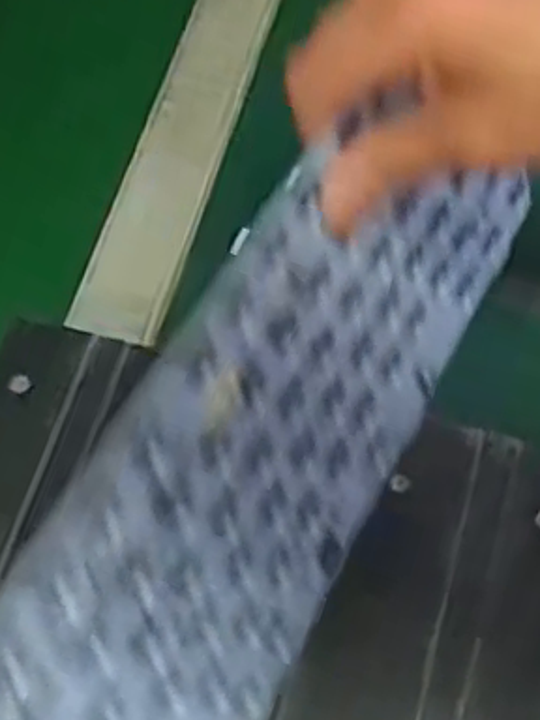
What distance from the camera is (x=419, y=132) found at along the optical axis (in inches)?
11.22

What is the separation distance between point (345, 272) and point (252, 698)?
12.8 centimetres

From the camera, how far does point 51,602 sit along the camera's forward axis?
0.25 metres

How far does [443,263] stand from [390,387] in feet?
0.15

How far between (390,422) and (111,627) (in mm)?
134

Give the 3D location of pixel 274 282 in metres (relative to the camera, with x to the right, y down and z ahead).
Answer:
(0.001, -0.020, 0.290)

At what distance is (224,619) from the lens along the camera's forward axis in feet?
1.00

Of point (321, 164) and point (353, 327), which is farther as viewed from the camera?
point (353, 327)

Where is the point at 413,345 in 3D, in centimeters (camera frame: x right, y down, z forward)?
(4.8, -0.5, 37.0)

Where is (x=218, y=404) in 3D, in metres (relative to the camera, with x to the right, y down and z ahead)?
(-0.013, 0.011, 0.281)

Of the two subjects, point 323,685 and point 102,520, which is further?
point 323,685

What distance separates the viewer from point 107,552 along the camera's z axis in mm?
258

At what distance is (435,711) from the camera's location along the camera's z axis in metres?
0.41

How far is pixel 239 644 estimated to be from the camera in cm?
31.8

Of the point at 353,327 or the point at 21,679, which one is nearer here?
the point at 21,679

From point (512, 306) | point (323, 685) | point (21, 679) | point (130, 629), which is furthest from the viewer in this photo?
point (512, 306)

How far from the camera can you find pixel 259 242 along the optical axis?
0.28 metres

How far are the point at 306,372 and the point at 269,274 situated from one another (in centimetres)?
3.9

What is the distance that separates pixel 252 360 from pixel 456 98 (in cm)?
8.5

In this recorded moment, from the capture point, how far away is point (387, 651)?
420 mm

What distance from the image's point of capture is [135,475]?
10.25 inches

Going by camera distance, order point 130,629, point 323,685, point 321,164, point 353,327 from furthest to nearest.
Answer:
point 323,685, point 353,327, point 321,164, point 130,629

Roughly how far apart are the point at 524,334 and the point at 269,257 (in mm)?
216
